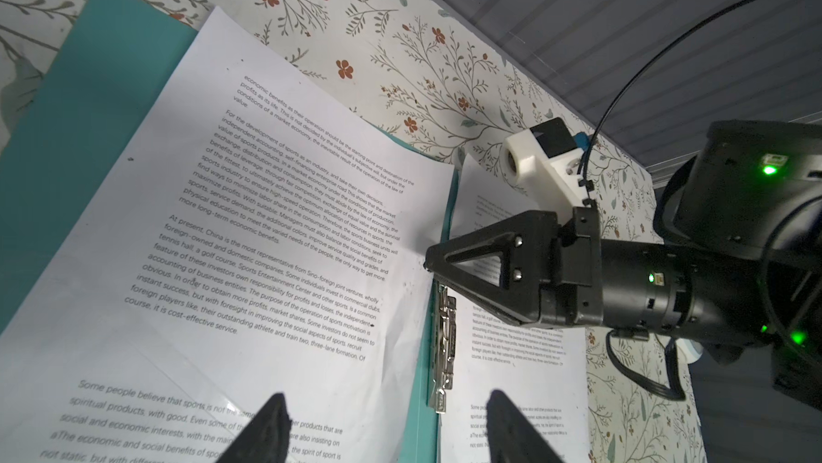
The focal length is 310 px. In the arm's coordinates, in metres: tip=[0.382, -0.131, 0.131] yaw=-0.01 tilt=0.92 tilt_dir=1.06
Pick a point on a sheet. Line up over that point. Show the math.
Sheet: at (234, 281)
Where the gripper would land: (280, 375)
Error right in the image ≈ -0.032 m
Error up in the image ≈ 0.051 m
Image right, in the arm's axes = (cos(yaw), sin(yaw)) = (cos(-0.01), sin(-0.01)) = (1.000, -0.010)
Image up, in the arm's axes = (-sin(yaw), cos(yaw)) = (0.010, 1.000)
Move = error right × image right + error up × image up = -0.032 × (1.000, -0.010) + 0.051 × (0.010, 1.000) = (-0.031, 0.051) m
Goal = tip + move = (0.382, -0.131) + (-0.031, 0.051) = (0.351, -0.080) m
Distance to move = √((-0.031)² + 0.051²) = 0.060 m
Lined up already (within 0.02 m)? 0.060 ≥ 0.02, so no
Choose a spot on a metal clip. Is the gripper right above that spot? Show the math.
Metal clip: at (446, 304)
Where the gripper would land: (280, 375)
Error right in the image ≈ 0.134 m
Error up in the image ≈ 0.045 m
Image right, in the arm's axes = (cos(yaw), sin(yaw)) = (cos(-0.01), sin(-0.01)) = (1.000, -0.010)
Image up, in the arm's axes = (-sin(yaw), cos(yaw)) = (0.010, 1.000)
Move = error right × image right + error up × image up = 0.134 × (1.000, -0.010) + 0.045 × (0.010, 1.000) = (0.134, 0.044) m
Goal = tip + move = (0.382, -0.131) + (0.134, 0.044) = (0.516, -0.087) m
Distance to move = √(0.134² + 0.044²) = 0.141 m
Lined up (within 0.02 m)? 0.141 ≥ 0.02, so no
